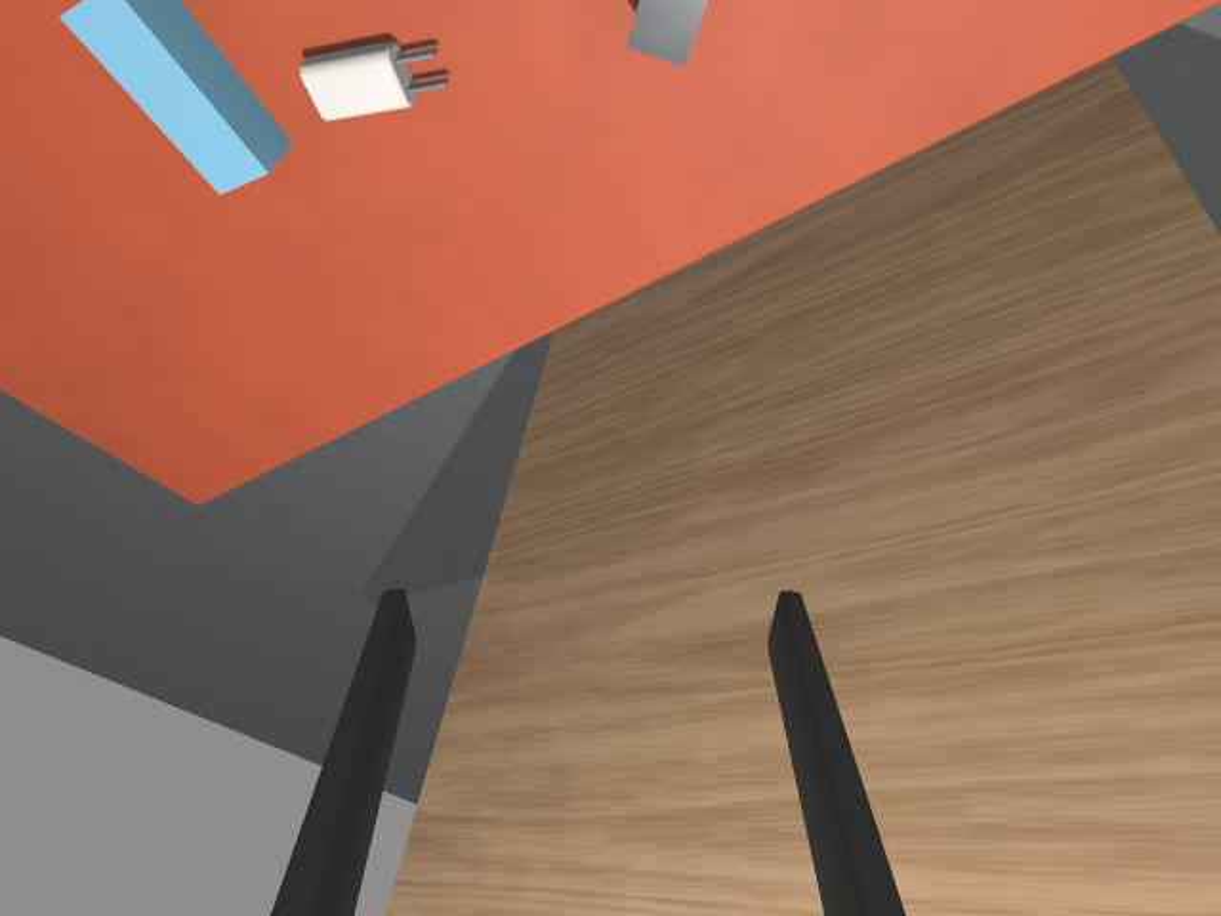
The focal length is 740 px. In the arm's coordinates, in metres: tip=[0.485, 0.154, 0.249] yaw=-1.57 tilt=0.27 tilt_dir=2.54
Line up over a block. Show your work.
Block: pixel (666, 29)
Spot straight below the gripper: (700, 9)
Gap right in the image ≈ -0.012 m
Gap up in the image ≈ -0.008 m
Image right, in the arm's axes = (cos(yaw), sin(yaw)) = (cos(-1.57), sin(-1.57)) = (0.001, -1.000)
Image up, in the arm's axes = (-sin(yaw), cos(yaw)) = (1.000, 0.001)
Move = gap right × image right + gap up × image up = -0.012 × (0.001, -1.000) + (-0.008) × (1.000, 0.001) = (-0.008, 0.012) m
Goal = tip + move = (0.485, 0.154) + (-0.008, 0.012) = (0.477, 0.166) m
Distance to move = √((-0.008)² + 0.012²) = 0.014 m
Already lined up (within 0.02 m)? 0.014 < 0.02, so yes
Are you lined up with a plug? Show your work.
Plug: pixel (365, 81)
Spot straight below the gripper: (700, 9)
Gap right in the image ≈ -0.144 m
Gap up in the image ≈ -0.045 m
Image right, in the arm's axes = (cos(yaw), sin(yaw)) = (cos(-1.57), sin(-1.57)) = (0.001, -1.000)
Image up, in the arm's axes = (-sin(yaw), cos(yaw)) = (1.000, 0.001)
Move = gap right × image right + gap up × image up = -0.144 × (0.001, -1.000) + (-0.045) × (1.000, 0.001) = (-0.045, 0.144) m
Goal = tip + move = (0.485, 0.154) + (-0.045, 0.144) = (0.440, 0.298) m
Distance to move = √((-0.045)² + 0.144²) = 0.151 m
Lined up (within 0.02 m)? 0.151 ≥ 0.02, so no
